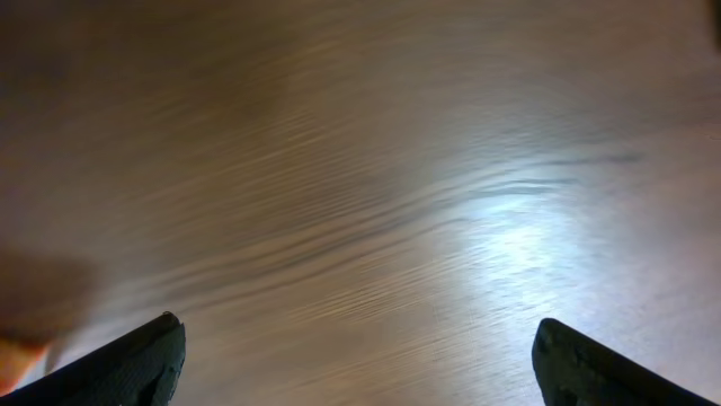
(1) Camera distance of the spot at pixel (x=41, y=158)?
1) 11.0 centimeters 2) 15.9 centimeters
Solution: 2
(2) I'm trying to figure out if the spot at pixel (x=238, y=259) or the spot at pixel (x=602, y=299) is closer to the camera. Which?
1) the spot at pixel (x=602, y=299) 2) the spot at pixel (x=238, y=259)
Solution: 2
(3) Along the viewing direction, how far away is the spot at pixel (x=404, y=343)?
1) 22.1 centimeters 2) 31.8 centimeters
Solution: 1
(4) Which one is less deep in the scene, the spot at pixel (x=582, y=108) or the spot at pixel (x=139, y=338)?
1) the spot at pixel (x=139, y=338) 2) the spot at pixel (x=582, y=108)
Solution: 1
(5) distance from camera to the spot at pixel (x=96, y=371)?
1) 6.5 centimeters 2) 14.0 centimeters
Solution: 1
